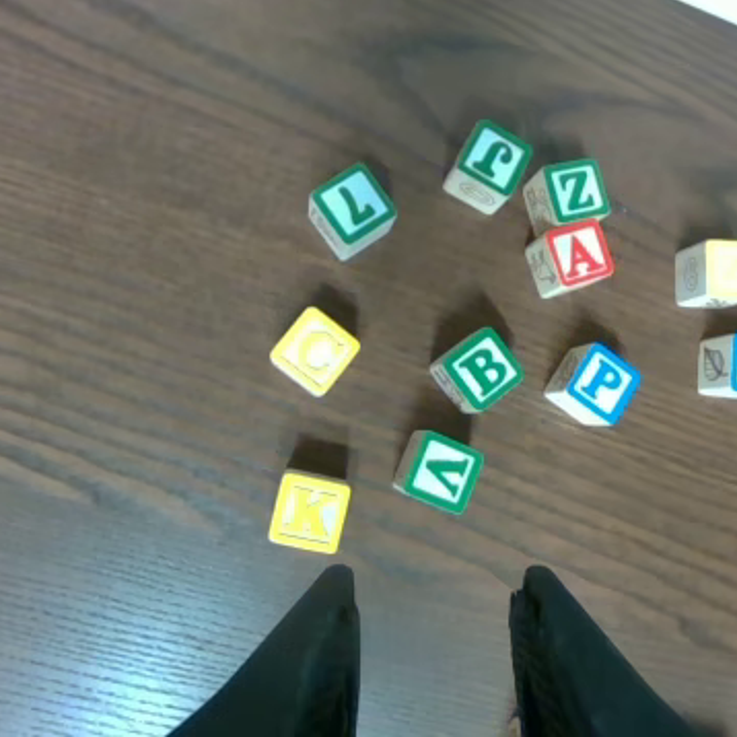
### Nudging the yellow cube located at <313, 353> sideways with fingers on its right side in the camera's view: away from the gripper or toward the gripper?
away from the gripper

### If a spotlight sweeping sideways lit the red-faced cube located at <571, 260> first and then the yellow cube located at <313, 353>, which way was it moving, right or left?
left

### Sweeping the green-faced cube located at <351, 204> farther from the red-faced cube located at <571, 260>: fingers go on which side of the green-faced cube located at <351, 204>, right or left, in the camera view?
right

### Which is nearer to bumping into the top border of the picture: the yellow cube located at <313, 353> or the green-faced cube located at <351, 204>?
the green-faced cube

